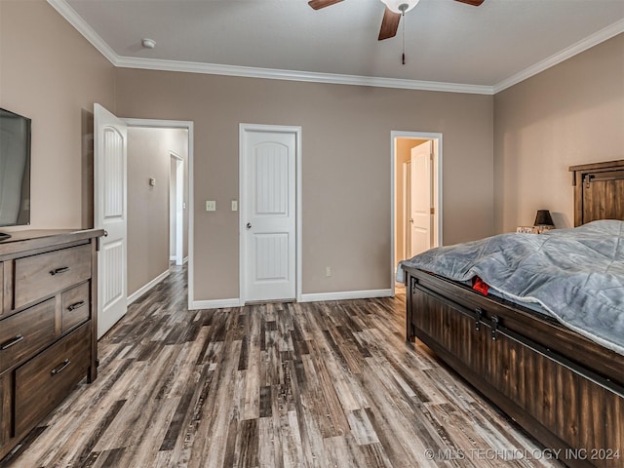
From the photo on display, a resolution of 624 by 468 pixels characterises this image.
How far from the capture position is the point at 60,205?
7.86 feet

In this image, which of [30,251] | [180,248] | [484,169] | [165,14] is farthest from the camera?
[180,248]

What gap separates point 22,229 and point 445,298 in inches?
111

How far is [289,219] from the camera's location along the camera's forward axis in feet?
12.3

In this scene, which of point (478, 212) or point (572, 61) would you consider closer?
point (572, 61)

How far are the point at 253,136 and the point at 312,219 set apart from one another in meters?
1.20

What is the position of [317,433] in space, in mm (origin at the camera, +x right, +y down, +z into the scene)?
(27, 990, 1524)

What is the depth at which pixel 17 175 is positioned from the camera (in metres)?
1.71

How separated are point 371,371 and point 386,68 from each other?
10.5ft

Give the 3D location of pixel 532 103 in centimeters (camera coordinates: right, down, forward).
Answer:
(259, -153, 360)

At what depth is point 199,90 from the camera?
3.44m

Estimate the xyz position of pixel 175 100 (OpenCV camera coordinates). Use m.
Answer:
(-1.50, -1.47, 3.40)

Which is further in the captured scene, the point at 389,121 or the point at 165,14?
the point at 389,121

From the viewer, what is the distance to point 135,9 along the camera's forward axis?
2.48m

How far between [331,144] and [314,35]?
121cm

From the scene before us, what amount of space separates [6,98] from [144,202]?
7.82 feet

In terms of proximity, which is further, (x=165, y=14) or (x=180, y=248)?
(x=180, y=248)

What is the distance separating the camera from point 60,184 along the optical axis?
7.86ft

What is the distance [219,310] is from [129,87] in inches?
103

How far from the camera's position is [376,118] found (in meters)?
3.86

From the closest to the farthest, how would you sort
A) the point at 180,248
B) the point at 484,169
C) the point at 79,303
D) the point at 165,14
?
the point at 79,303, the point at 165,14, the point at 484,169, the point at 180,248

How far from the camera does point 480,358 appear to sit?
1.75m

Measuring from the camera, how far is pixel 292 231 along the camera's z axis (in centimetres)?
377
